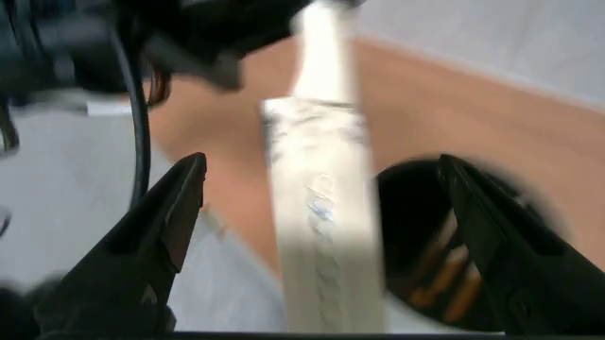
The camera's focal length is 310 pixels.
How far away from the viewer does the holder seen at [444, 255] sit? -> It's 21.6 centimeters away.
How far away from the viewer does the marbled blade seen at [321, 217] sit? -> It's 11.9 centimeters away.
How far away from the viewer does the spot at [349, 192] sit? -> It's 11.9 centimeters away.
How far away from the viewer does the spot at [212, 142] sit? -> It's 67.4 centimeters away.
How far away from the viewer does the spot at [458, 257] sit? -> It's 21.4 centimeters away.
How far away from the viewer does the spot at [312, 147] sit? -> It's 12.5 centimeters away.
